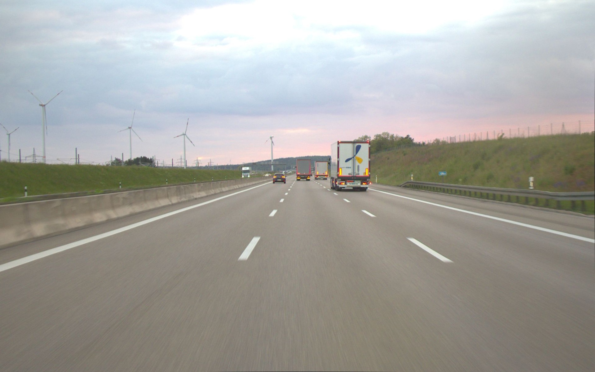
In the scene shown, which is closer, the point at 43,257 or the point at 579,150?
the point at 43,257

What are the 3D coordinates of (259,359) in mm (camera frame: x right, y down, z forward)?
(-287, 1414, 8522)

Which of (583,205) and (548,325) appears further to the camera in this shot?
(583,205)

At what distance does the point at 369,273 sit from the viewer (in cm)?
1593

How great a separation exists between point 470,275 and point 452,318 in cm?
485

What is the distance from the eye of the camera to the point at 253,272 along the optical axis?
1591 cm

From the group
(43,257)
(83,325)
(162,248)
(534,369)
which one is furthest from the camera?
(162,248)

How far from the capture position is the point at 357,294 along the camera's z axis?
1311cm

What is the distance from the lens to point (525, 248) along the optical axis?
69.1 ft

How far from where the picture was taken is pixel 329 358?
866 cm

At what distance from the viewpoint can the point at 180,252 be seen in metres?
19.8

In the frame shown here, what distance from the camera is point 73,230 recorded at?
84.5 feet

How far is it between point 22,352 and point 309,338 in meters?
2.54

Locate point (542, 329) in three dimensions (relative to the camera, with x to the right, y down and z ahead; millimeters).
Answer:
(2385, 1410, 10256)

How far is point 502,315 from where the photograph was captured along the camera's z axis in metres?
11.3

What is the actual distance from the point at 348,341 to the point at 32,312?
3.90m

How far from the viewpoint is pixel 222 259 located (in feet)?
59.9

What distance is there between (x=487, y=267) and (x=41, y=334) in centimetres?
896

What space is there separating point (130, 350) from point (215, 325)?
153 centimetres

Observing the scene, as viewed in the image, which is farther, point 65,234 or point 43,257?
point 65,234

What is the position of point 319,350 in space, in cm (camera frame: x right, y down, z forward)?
(20, 142, 902)

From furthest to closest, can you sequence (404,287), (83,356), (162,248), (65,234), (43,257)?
(65,234) → (162,248) → (43,257) → (404,287) → (83,356)

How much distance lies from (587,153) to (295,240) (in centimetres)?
4271
